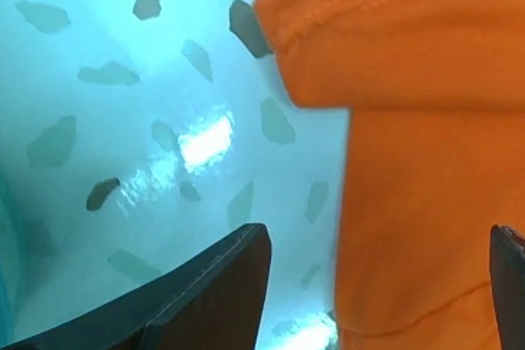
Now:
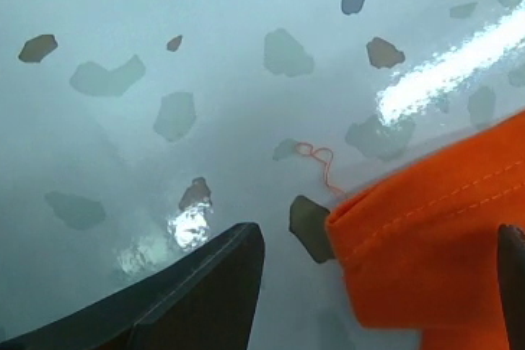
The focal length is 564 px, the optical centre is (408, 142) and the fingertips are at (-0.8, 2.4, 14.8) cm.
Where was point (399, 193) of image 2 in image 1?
out of view
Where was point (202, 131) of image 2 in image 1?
out of view
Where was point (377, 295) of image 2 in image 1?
[308, 80]
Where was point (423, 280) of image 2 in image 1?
[346, 64]
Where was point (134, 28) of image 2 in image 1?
out of view
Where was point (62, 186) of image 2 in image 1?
out of view
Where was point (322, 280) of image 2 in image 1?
[261, 72]
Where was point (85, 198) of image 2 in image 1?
[50, 5]
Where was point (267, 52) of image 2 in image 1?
out of view
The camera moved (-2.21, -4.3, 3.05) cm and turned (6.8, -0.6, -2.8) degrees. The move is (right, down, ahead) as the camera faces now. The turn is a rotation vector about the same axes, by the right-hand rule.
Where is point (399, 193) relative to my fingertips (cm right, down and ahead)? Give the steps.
Same point in image 1: out of view, so can't triangulate
Depth ≈ 15.8 cm
Right of the camera = (x − centre x) × depth ÷ focal length = (399 − 408) × 15.8 ÷ 564 = -0.3 cm
Down from the camera = (y − centre y) × depth ÷ focal length = (193 − 142) × 15.8 ÷ 564 = 1.4 cm
Offset = (right, down, depth) − fingertips = (-0.3, 1.4, 15.8) − (-0.8, 2.4, 14.8) = (0.5, -1.0, 1.0) cm
Is that point where the fingertips would close? maybe
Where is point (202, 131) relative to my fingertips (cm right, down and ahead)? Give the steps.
Same point in image 1: out of view, so can't triangulate
Depth ≈ 15.6 cm
Right of the camera = (x − centre x) × depth ÷ focal length = (202 − 408) × 15.6 ÷ 564 = -5.7 cm
Down from the camera = (y − centre y) × depth ÷ focal length = (131 − 142) × 15.6 ÷ 564 = -0.3 cm
Offset = (right, down, depth) − fingertips = (-5.7, -0.3, 15.6) − (-0.8, 2.4, 14.8) = (-4.9, -2.7, 0.8) cm
Is that point where the fingertips would close? no
